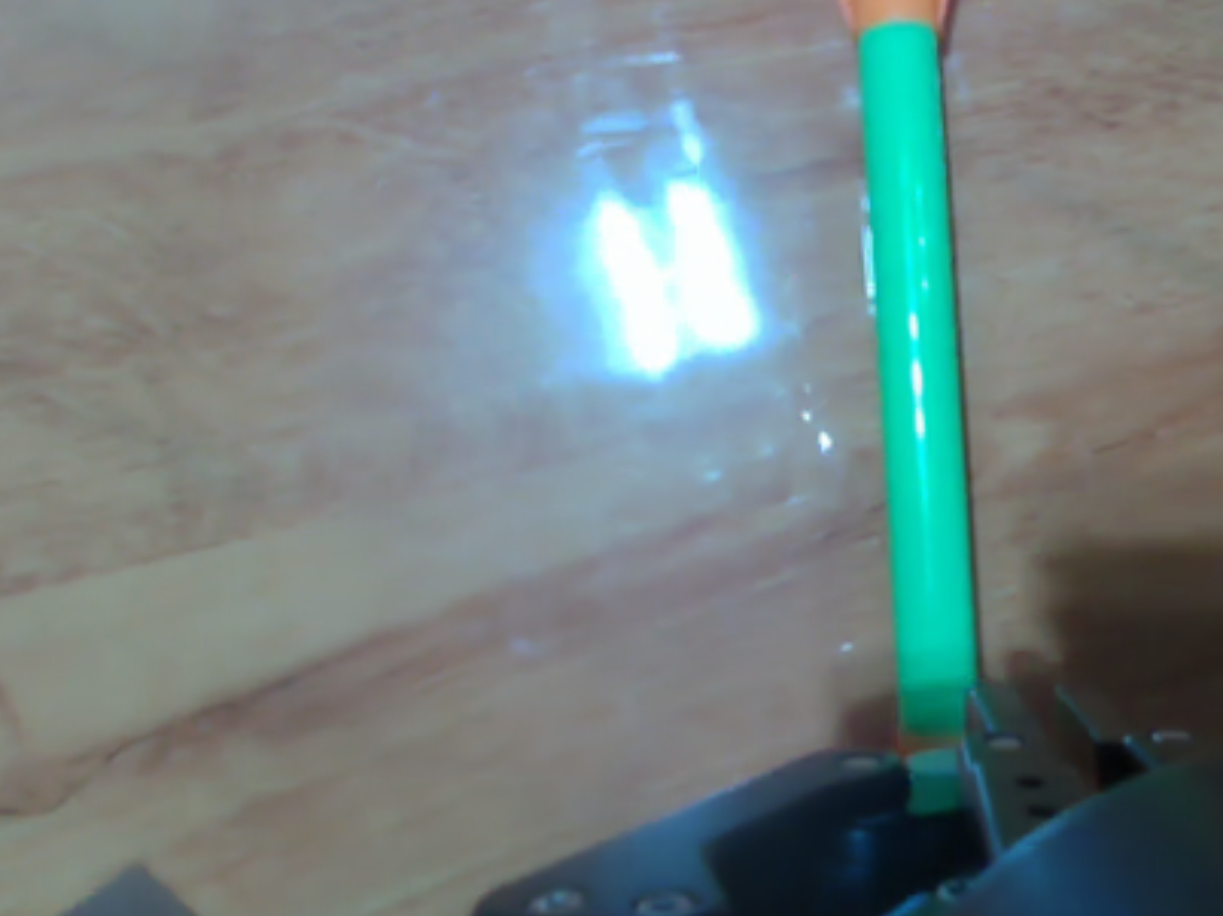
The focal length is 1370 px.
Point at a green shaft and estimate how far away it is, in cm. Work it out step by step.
Location: (902, 44)
Edges: (880, 382), (959, 378)
Apparent size = √((959 - 880)² + (382 - 378)²) = 79 px
Physical size ≈ 1.9 cm
Distance = focal length · physical size / apparent size = 1370 · 1.9 / 79 = 32.9 cm
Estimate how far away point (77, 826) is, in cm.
35.6
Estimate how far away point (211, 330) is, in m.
0.35
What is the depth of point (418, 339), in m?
0.35
